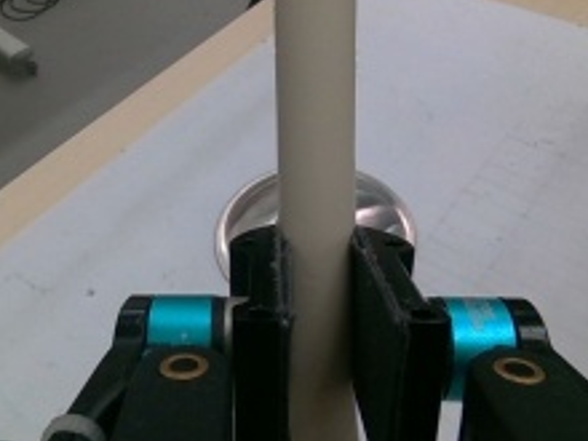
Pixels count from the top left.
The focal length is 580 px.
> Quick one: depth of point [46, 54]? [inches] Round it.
68 in
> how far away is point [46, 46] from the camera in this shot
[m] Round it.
1.76 m
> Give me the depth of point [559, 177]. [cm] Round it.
47 cm
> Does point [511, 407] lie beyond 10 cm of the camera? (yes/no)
no
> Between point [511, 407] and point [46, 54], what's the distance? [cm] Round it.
191 cm
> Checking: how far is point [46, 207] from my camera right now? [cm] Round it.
47 cm
